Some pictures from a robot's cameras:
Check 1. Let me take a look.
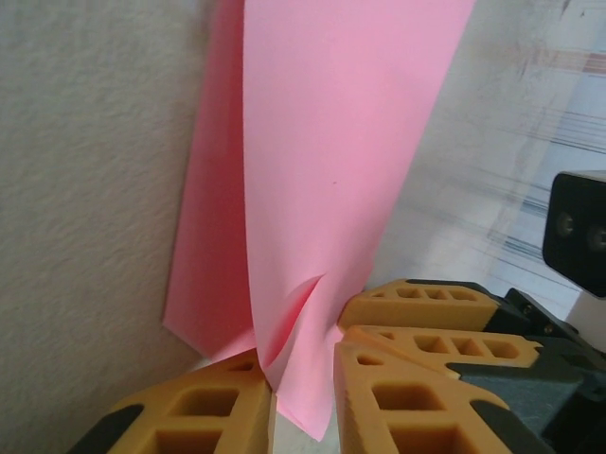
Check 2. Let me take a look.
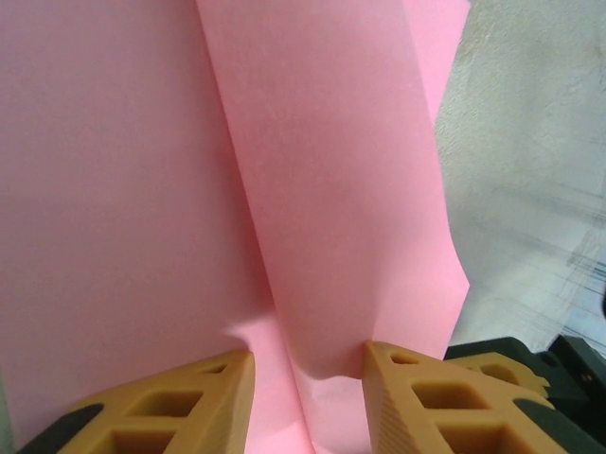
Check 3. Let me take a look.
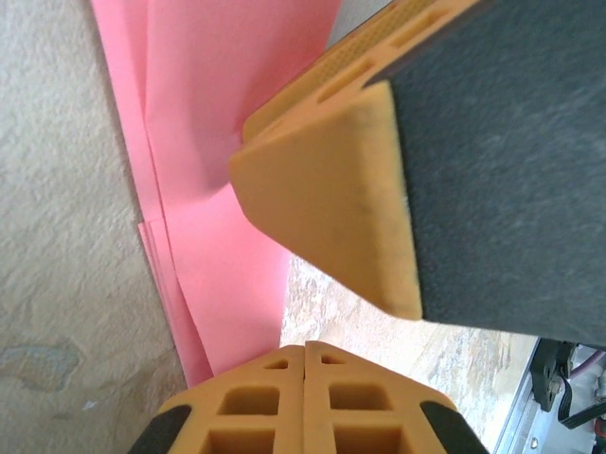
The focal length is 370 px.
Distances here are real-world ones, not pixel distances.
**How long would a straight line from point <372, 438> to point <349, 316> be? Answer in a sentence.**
That's roughly 0.065 m.

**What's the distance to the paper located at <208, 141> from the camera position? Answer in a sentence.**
The camera is 0.081 m from the paper located at <208, 141>.

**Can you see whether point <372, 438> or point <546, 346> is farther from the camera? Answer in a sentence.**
Point <546, 346> is the farther one.

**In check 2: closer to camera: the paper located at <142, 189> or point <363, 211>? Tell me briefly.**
The paper located at <142, 189>, I think.

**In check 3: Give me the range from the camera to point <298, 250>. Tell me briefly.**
0.066 m from the camera.

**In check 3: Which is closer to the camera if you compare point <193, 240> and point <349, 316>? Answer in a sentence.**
I'd say point <193, 240>.

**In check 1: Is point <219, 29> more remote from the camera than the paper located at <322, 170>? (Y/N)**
N

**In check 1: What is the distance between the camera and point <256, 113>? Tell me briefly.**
0.074 m or so.

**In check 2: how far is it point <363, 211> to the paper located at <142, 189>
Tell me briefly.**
Roughly 0.046 m in a straight line.

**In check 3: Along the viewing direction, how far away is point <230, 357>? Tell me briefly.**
Roughly 0.092 m.

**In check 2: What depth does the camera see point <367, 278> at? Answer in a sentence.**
Its depth is about 0.090 m.

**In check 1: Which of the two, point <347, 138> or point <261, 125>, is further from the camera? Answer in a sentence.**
That would be point <347, 138>.

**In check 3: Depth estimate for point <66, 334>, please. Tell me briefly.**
About 0.066 m.

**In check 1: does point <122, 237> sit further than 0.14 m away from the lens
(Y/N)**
N

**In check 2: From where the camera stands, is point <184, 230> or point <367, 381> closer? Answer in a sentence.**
The nearer one is point <184, 230>.

